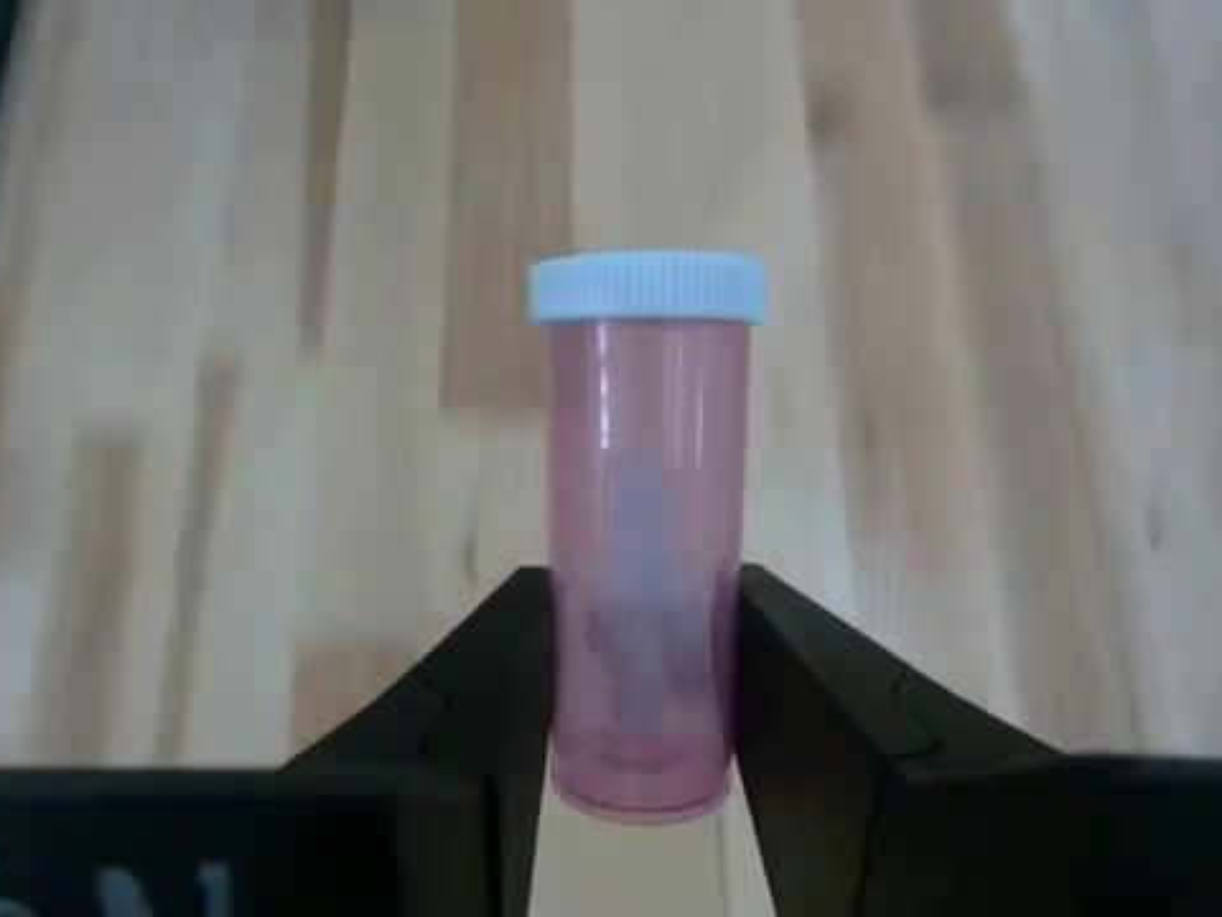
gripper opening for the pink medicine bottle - 21 mm
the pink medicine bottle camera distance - 89 mm
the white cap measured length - 26 mm
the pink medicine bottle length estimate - 62 mm
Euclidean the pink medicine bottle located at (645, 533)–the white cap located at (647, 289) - 26 mm
